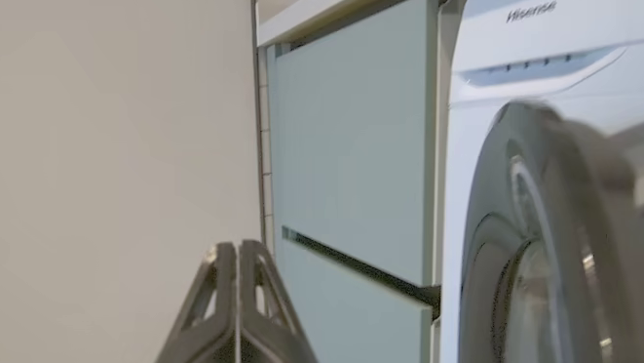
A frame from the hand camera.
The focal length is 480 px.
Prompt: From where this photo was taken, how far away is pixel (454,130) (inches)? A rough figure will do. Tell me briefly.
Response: The depth of pixel (454,130) is 24 inches.

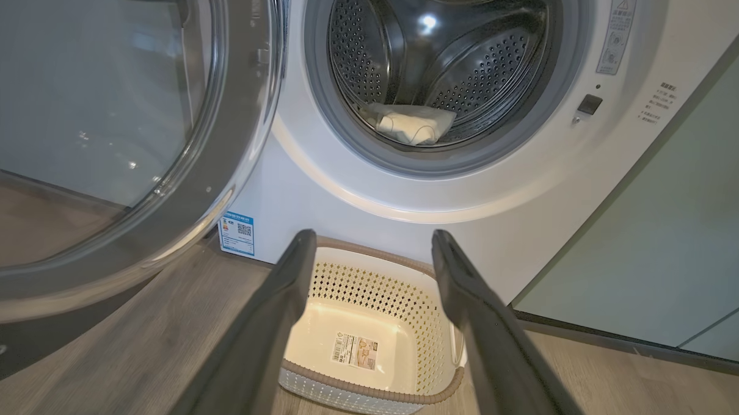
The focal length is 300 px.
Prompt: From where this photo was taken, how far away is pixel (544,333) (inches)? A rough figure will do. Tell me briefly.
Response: The depth of pixel (544,333) is 25 inches.

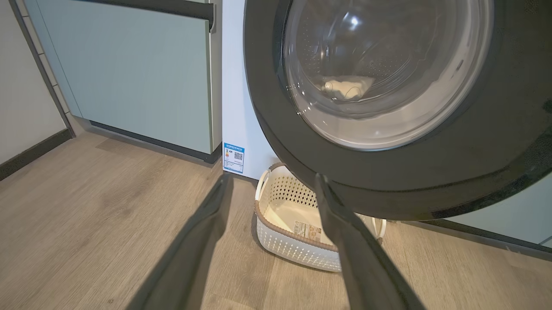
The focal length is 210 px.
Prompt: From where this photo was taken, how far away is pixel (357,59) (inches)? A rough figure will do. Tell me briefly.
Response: The depth of pixel (357,59) is 16 inches.

